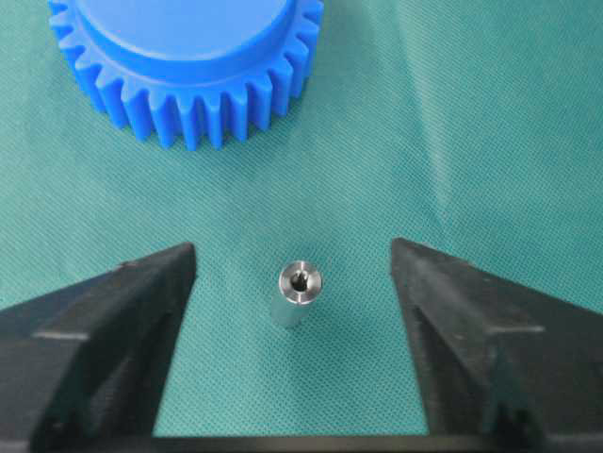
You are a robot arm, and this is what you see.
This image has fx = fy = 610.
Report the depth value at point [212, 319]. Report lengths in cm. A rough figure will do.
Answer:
19cm
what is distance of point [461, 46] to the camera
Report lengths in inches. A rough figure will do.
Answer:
9in
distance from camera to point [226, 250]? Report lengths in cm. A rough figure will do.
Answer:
20cm
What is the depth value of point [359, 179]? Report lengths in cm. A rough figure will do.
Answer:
21cm
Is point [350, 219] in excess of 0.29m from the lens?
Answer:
no
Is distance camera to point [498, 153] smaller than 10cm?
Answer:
no
